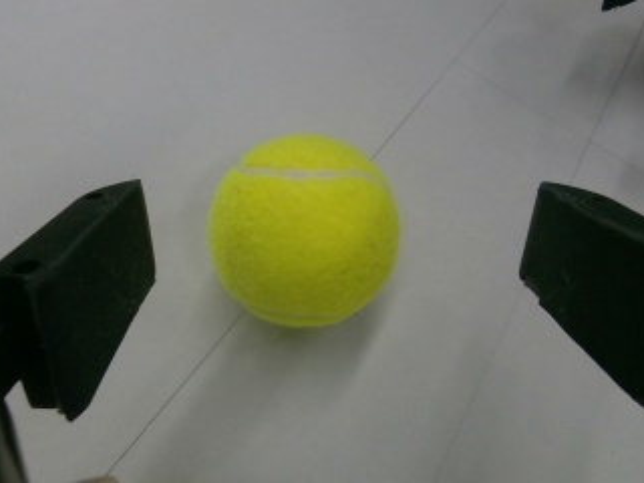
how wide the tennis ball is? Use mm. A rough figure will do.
61
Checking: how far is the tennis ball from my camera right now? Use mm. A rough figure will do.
126
